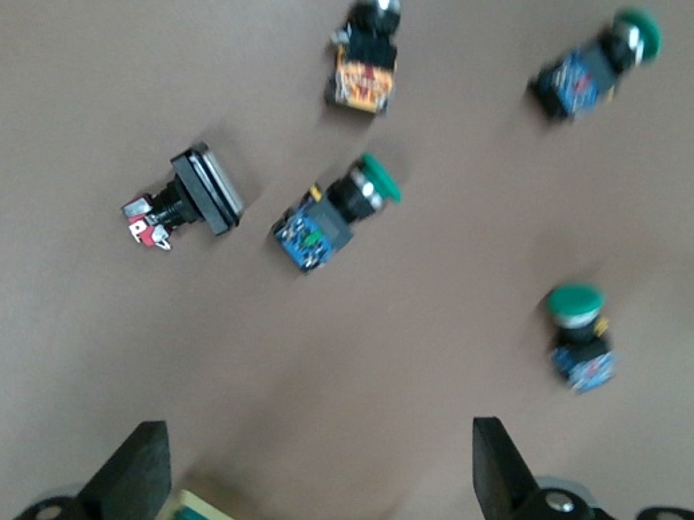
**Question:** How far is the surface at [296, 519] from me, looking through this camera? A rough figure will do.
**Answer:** 397 mm.

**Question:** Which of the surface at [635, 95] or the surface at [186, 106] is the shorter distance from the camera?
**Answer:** The surface at [186, 106].

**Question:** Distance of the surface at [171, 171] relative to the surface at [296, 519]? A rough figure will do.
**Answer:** 272 mm.

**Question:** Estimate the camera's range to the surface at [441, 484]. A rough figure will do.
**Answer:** 419 mm.

